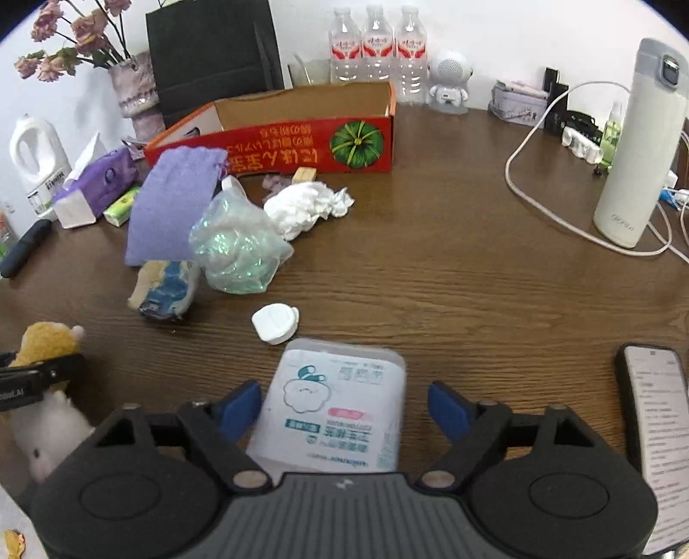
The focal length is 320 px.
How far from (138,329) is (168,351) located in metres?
0.046

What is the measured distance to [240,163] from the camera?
341 millimetres

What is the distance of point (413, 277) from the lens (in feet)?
0.761

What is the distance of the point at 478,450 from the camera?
0.066m

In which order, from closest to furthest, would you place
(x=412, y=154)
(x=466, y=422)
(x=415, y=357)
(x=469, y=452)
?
(x=469, y=452), (x=466, y=422), (x=415, y=357), (x=412, y=154)

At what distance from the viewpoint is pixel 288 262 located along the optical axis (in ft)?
0.828

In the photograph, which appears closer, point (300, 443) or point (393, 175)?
point (300, 443)

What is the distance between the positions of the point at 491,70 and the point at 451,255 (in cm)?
54.2

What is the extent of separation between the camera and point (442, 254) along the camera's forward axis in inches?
9.68

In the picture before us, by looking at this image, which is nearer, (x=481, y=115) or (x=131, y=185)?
(x=131, y=185)

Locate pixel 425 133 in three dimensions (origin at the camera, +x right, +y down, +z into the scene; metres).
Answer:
(0.123, -0.269, 0.425)

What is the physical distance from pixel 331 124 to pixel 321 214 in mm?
119

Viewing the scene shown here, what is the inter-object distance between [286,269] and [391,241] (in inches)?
3.49

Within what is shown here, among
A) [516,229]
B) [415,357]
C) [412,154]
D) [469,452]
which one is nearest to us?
[469,452]

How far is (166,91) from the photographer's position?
472mm

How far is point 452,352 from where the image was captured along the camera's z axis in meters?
0.189

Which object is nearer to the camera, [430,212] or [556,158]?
[430,212]

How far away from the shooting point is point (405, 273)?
0.235 meters

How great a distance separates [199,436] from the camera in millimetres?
70

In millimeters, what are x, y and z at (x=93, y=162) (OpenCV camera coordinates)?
(-391, -230, 343)

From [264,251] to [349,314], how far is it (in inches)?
2.85

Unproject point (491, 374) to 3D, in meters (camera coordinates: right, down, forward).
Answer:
(0.088, 0.039, 0.177)

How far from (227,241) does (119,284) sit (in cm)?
15.7
